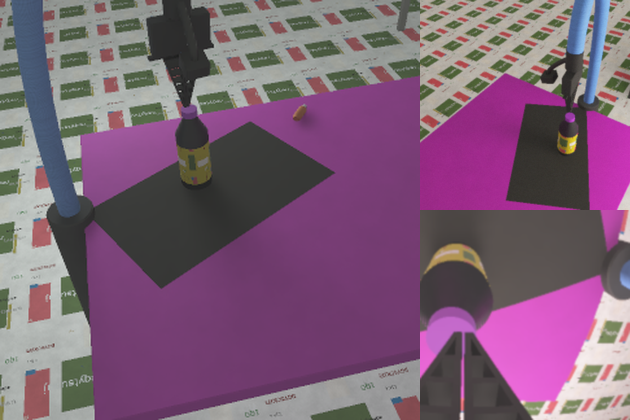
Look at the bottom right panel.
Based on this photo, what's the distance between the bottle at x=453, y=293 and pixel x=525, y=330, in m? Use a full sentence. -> The direct distance between the bottle at x=453, y=293 and pixel x=525, y=330 works out to 0.210 metres.
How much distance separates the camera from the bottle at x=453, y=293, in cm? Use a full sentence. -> Relative to the camera, the bottle at x=453, y=293 sits at a depth of 14.3 centimetres.
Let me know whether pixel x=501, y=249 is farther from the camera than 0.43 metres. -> no
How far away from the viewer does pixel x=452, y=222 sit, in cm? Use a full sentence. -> Seen from the camera, pixel x=452, y=222 lies at a depth of 24.9 centimetres.
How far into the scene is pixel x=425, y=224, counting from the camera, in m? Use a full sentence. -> From where the picture was taken, pixel x=425, y=224 is about 0.240 metres away.
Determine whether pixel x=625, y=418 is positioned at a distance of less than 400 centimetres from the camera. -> yes
